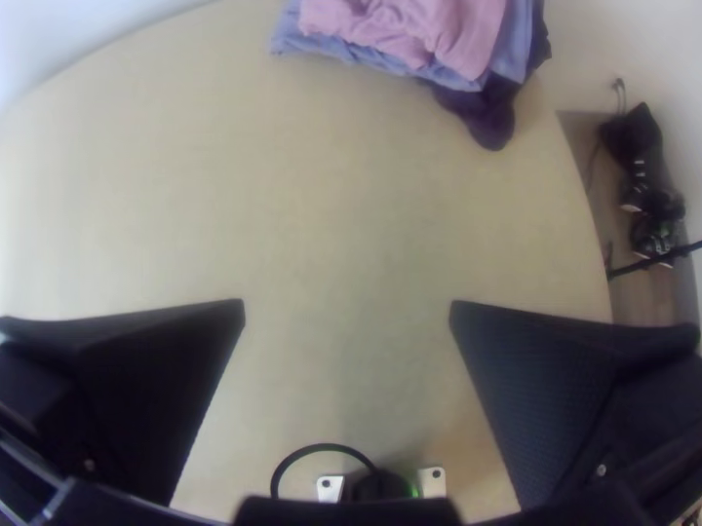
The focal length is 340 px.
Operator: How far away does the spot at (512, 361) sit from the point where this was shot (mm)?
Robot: roughly 75 millimeters
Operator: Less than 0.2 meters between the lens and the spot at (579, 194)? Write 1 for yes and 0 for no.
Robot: 0
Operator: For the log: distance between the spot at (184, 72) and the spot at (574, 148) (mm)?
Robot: roughly 1501 millimeters
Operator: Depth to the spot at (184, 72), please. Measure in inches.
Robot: roughly 14.3 inches
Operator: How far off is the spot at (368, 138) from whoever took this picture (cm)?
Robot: roughly 32.2 centimeters
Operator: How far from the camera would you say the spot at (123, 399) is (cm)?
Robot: roughly 5.1 centimeters
